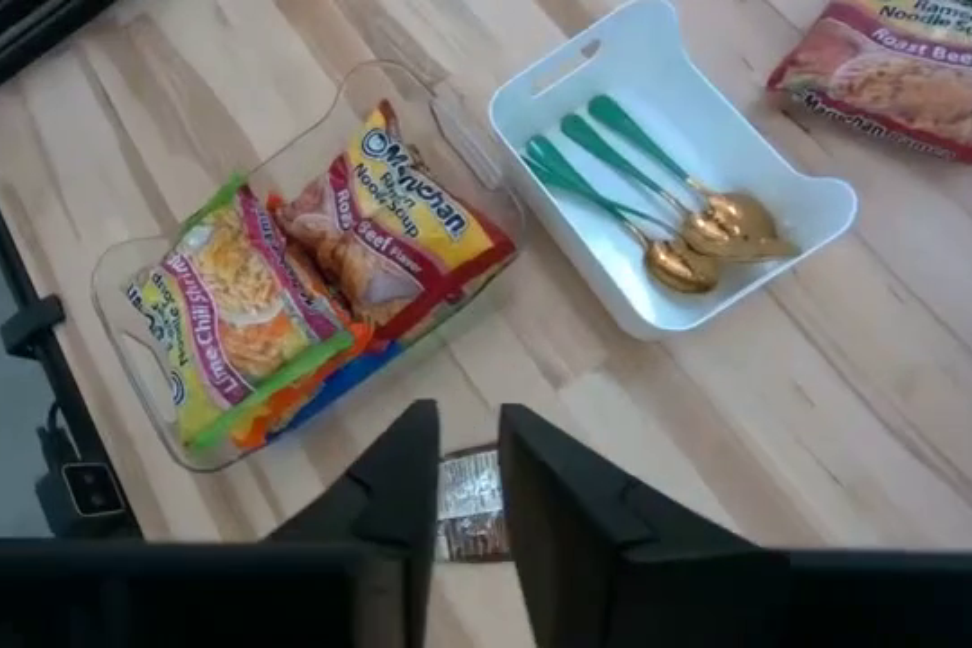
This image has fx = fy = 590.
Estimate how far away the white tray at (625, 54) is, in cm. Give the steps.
Physical size ≈ 19.9 cm
Edge pixels: (572, 38), (757, 287)
Size in the image = √((757 − 572)² + (287 − 38)²) = 310 px
Depth = focal length × physical size / size in the image = 590 × 19.9 / 310 = 37.9 cm
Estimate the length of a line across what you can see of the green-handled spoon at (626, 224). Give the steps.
Physical size ≈ 16.7 cm
Edge pixels: (528, 149), (709, 288)
Size in the image = √((709 − 528)² + (288 − 149)²) = 228 px
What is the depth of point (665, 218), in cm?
41.7
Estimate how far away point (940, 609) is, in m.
0.035
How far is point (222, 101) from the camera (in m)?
0.524
